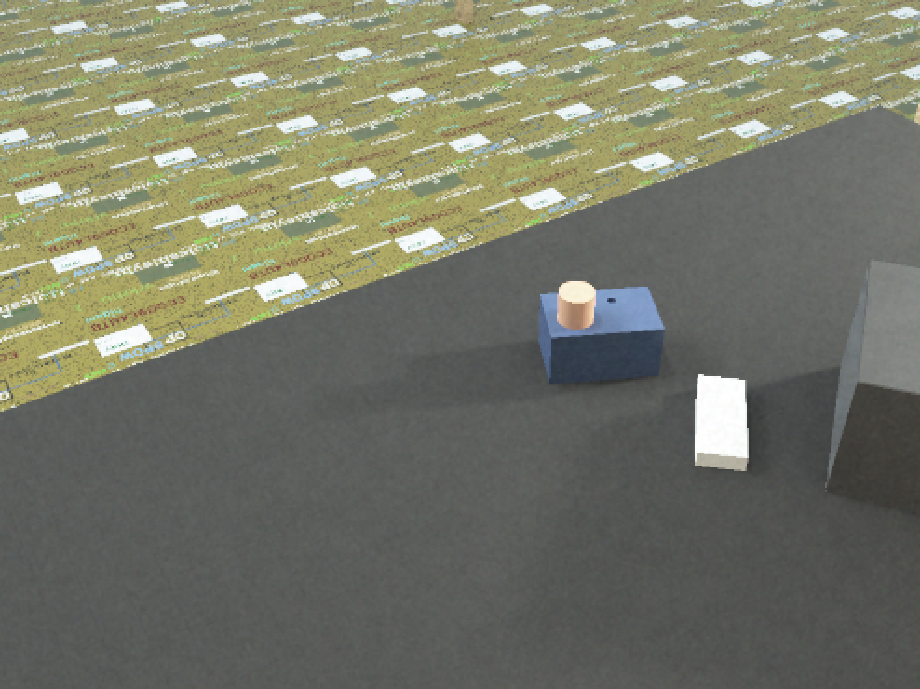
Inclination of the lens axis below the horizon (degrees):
39 deg
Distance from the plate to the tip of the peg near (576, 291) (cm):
2.1 centimeters
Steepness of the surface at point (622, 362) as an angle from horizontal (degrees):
90 deg
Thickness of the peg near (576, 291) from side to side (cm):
2.3 centimeters
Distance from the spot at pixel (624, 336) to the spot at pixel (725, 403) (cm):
7.5 centimeters
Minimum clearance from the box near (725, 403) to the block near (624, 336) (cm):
2.6 centimeters
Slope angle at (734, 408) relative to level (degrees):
0 deg
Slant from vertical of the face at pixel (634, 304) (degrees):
90 deg
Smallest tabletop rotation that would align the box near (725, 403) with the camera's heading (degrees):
12 deg
